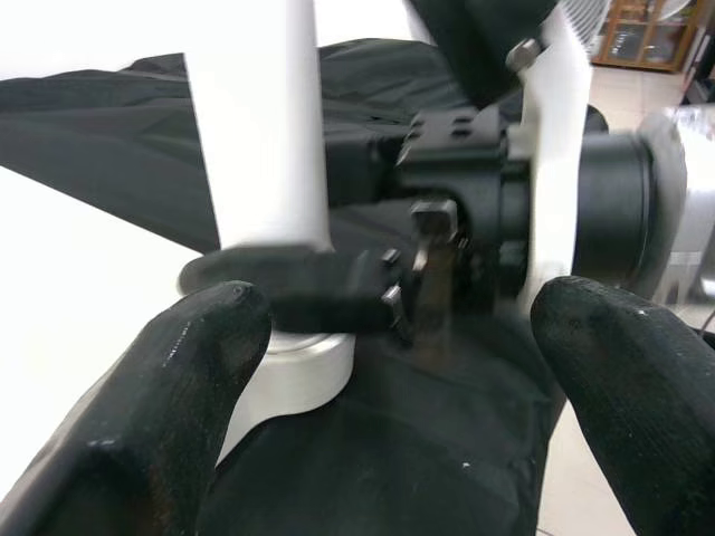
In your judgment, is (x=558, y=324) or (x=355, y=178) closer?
(x=558, y=324)

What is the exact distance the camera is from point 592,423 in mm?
78

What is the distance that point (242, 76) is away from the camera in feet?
0.410

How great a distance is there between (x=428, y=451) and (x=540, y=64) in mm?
149

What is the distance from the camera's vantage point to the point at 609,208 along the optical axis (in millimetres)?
117

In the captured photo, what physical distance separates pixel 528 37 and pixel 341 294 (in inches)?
2.79

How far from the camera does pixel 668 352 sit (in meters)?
0.065

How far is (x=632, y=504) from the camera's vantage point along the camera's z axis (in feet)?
0.226

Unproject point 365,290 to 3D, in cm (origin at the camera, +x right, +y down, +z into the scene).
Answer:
(0.1, 0.6, 11.5)

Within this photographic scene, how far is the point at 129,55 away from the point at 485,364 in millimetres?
603

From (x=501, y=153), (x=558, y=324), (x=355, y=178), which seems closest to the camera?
(x=558, y=324)

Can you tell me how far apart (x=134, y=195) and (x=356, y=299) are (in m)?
0.291

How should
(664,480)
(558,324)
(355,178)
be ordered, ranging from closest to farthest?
1. (664,480)
2. (558,324)
3. (355,178)

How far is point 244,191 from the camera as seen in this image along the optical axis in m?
0.139

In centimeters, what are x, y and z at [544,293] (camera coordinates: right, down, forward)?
(3.9, 0.6, 9.6)

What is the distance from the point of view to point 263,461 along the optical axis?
0.182 m

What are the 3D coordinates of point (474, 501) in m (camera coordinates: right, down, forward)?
(0.043, 0.089, 0.171)

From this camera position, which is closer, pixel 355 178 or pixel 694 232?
pixel 694 232

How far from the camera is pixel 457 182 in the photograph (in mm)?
120

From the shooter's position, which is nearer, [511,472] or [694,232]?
[694,232]

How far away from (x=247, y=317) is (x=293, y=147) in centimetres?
6.6

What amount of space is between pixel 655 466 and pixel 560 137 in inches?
2.79

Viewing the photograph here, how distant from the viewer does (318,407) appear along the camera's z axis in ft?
0.670
